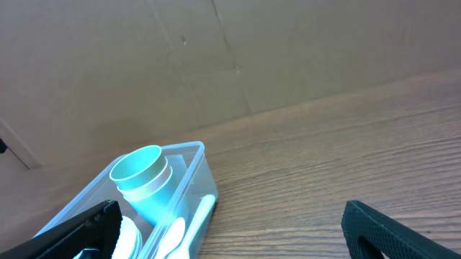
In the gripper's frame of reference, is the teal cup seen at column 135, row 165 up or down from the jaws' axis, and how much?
For the arm to point straight at the teal cup seen at column 135, row 165, its up/down shift in the end effector's frame is 12 cm down.
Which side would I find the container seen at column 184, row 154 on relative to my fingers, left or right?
From what I can see, left.
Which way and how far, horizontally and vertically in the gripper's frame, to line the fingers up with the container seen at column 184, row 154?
In the gripper's own frame, pointing the fingers straight at the container seen at column 184, row 154 calls for a shift of 7 cm to the left and 12 cm down.
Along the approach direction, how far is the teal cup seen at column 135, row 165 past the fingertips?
Looks like 22 cm.
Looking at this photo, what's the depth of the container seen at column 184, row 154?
That's 38 cm.
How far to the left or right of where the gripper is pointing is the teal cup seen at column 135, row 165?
For the teal cup seen at column 135, row 165: 14 cm to the left.
